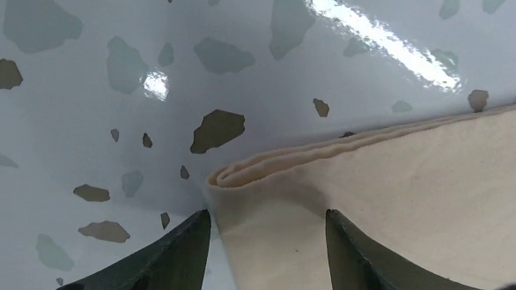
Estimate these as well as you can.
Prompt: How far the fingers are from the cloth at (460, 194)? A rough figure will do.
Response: 9cm

